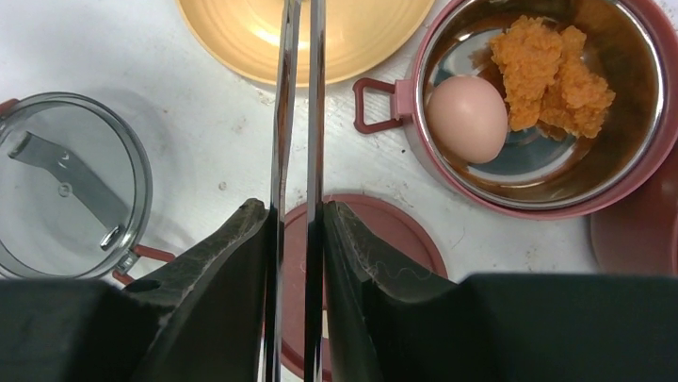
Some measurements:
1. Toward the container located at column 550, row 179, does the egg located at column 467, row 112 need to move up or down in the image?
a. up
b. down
b. down
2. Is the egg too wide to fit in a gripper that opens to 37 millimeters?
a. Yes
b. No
a. Yes
